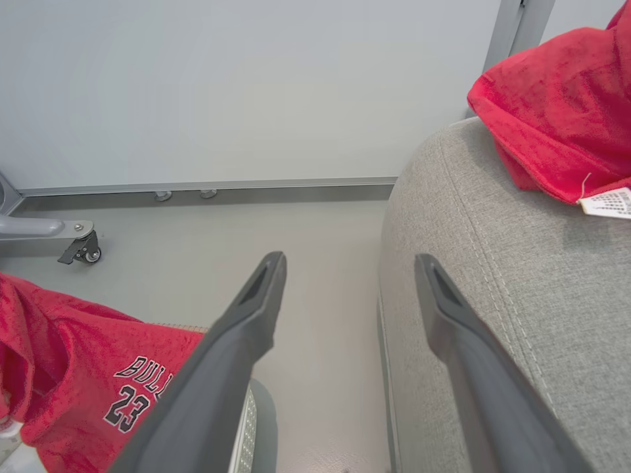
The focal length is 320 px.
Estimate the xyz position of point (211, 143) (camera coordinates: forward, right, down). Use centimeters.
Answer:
(63.2, -19.9, -17.9)

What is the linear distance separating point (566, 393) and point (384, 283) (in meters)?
0.245

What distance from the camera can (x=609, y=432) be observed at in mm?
122

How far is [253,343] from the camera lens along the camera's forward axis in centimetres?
8.5

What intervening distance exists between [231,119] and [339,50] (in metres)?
0.226

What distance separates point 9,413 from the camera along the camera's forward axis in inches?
8.53

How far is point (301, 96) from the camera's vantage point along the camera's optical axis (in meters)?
0.561

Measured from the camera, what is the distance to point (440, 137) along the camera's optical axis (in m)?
0.315

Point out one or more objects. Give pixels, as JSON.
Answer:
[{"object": "jersey", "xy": [83, 374]}]

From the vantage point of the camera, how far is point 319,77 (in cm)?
53.7

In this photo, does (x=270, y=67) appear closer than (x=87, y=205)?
Yes

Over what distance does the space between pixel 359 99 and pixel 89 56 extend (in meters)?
0.442

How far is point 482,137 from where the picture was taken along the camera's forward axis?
0.898 feet

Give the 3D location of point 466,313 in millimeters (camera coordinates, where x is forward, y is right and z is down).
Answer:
(79, 38, 20)

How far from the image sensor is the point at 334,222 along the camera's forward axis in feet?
2.288

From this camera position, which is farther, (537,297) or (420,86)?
(420,86)

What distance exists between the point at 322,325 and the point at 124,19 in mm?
558

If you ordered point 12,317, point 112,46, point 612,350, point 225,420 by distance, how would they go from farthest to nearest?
point 112,46 → point 12,317 → point 612,350 → point 225,420
